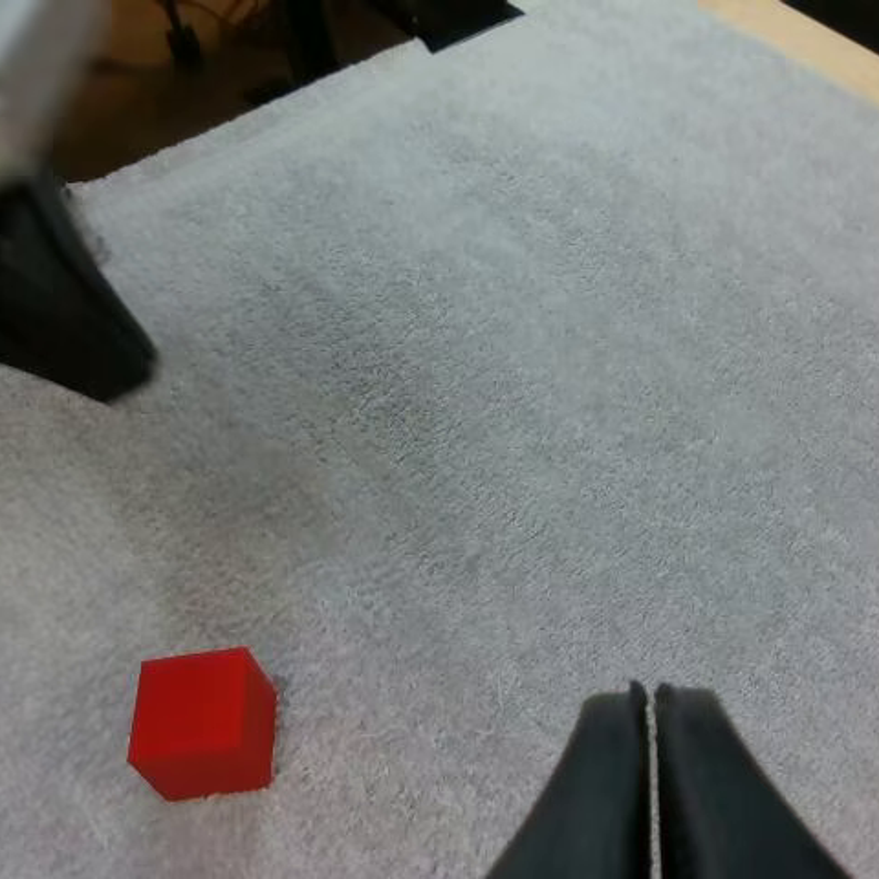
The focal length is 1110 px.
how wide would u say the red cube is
Approximately 51 millimeters

